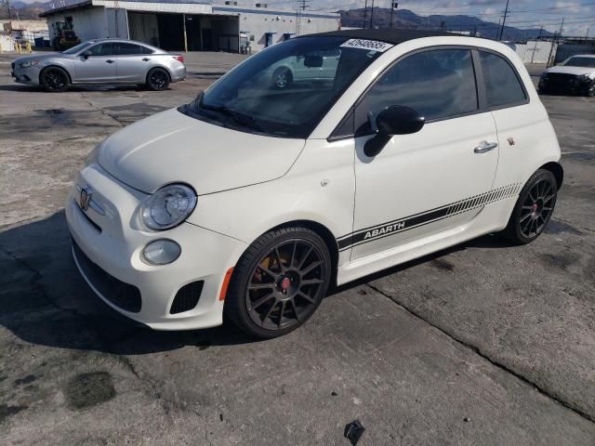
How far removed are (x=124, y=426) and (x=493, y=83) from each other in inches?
134

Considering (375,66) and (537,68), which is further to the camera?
(537,68)

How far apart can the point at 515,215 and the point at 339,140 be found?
6.86ft

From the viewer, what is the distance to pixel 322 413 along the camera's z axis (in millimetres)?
2352

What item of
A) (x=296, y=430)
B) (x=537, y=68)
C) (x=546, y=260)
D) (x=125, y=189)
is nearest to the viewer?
(x=296, y=430)

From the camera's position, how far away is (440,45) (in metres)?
3.38

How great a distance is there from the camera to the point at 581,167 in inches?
293

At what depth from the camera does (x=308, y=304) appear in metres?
2.97

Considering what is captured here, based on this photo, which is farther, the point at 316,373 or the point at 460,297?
the point at 460,297

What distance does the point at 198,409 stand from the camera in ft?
7.67

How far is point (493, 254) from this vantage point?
4191 millimetres

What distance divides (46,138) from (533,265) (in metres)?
7.21

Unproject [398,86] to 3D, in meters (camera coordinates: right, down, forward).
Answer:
(0.66, -0.88, 3.12)

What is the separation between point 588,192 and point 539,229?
2325 mm

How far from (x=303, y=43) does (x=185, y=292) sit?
2148 mm

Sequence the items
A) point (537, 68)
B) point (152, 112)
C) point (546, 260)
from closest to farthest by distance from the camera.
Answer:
point (546, 260) → point (152, 112) → point (537, 68)

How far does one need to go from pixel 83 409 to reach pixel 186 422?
51 cm

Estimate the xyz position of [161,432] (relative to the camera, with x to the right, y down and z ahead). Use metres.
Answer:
(-0.62, 0.96, 2.20)

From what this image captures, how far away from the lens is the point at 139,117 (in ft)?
32.8

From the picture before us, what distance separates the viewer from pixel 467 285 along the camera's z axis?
3.64 meters

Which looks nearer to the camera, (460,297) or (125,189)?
(125,189)

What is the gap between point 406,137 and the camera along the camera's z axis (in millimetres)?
3098

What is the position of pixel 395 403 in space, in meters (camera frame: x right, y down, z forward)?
(0.50, 0.91, 2.43)
